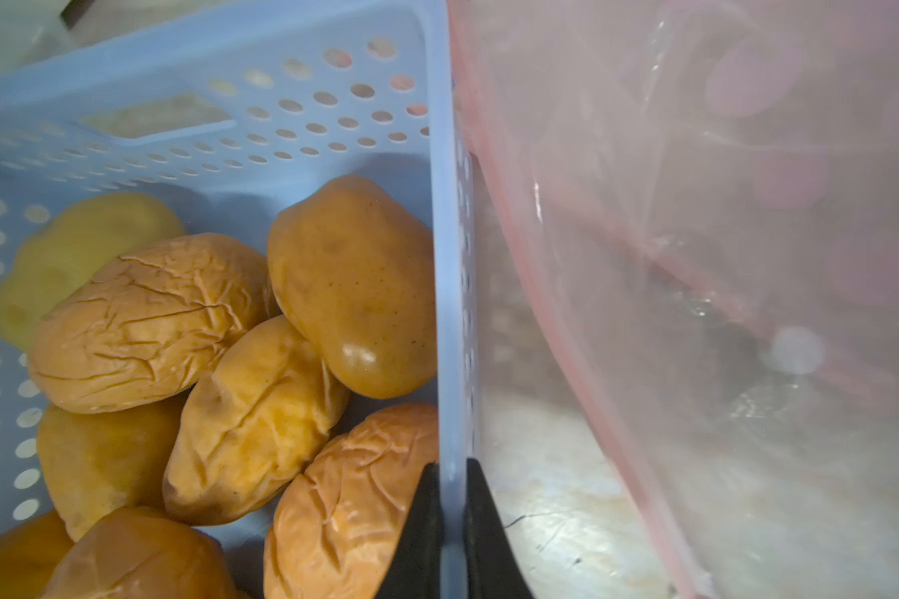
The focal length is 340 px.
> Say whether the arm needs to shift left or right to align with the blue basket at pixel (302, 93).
Left.
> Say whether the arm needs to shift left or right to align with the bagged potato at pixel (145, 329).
Left.
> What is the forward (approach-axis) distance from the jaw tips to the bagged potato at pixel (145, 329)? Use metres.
0.05 metres.
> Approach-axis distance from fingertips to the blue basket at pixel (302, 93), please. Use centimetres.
8 centimetres.
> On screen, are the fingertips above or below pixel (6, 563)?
Above.
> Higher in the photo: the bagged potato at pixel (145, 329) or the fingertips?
The bagged potato at pixel (145, 329).
